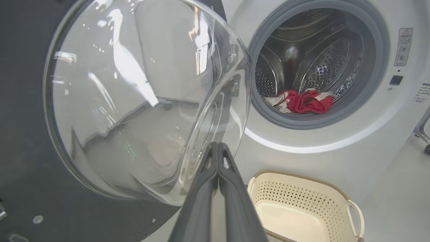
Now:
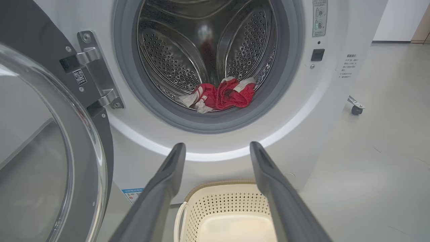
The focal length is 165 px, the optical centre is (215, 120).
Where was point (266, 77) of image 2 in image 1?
[346, 93]
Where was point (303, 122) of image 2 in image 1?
[373, 134]
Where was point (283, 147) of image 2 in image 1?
[349, 155]
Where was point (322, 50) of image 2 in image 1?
[401, 77]
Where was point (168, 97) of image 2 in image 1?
[260, 95]
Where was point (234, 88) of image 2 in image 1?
[315, 97]
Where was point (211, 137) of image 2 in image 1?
[288, 131]
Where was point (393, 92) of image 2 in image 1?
out of view
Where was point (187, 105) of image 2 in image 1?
[272, 104]
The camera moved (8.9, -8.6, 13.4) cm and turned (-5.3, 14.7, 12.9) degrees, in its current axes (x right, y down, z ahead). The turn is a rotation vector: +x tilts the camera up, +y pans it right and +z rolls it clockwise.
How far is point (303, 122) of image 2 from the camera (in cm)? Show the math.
Same point in image 1: (373, 134)
Lens distortion: too large to triangulate
Depth ≈ 35.1 cm
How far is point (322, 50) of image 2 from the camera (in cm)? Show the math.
Same point in image 1: (401, 77)
Lens distortion: too large to triangulate
Depth ≈ 27.9 cm
